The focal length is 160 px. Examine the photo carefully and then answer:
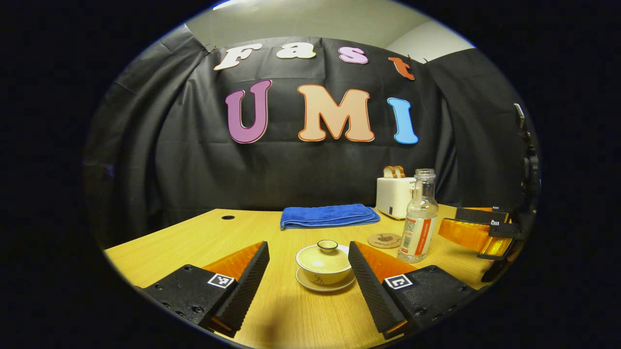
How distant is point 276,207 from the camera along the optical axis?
668 millimetres

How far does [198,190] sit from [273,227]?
1.445 feet

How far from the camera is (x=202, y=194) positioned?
60.2 centimetres

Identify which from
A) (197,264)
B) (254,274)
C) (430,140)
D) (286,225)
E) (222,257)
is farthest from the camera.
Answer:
(430,140)

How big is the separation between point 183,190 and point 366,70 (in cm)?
115.3

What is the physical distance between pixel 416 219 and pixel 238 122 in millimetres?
735

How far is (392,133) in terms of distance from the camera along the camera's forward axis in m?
0.65

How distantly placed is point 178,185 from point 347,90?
0.92 meters

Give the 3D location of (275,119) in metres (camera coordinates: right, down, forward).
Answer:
(-0.150, -0.284, 0.628)

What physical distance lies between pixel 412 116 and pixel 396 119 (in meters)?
0.12

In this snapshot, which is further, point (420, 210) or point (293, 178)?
point (293, 178)

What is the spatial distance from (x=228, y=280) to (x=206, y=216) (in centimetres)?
59.4

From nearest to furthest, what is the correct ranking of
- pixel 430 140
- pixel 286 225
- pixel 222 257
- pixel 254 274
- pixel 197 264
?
pixel 254 274 < pixel 197 264 < pixel 222 257 < pixel 286 225 < pixel 430 140

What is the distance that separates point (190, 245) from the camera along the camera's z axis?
25.4 cm

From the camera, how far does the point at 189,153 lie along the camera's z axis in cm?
54.9

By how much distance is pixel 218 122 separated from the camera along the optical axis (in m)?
0.62

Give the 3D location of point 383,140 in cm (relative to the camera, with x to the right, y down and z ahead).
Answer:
(34.6, -19.5, 64.9)

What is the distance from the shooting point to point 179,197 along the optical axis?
0.50 metres

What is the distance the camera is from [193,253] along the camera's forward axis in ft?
0.73

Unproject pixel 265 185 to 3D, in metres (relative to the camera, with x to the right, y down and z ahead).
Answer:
(-0.194, 0.044, 0.659)

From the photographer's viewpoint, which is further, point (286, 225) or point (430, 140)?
point (430, 140)

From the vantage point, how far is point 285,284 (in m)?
0.18

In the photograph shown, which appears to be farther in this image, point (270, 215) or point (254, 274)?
point (270, 215)
